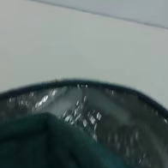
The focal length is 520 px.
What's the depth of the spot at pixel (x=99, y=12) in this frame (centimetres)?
69.0 centimetres
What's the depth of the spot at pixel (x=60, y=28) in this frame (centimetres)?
61.4 centimetres
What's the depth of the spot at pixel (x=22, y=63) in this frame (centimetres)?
53.2 centimetres
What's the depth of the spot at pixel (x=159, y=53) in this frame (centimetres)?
78.4 centimetres
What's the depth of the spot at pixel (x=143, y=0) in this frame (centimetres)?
71.0 centimetres
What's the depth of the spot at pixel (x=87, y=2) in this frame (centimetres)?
65.1 centimetres
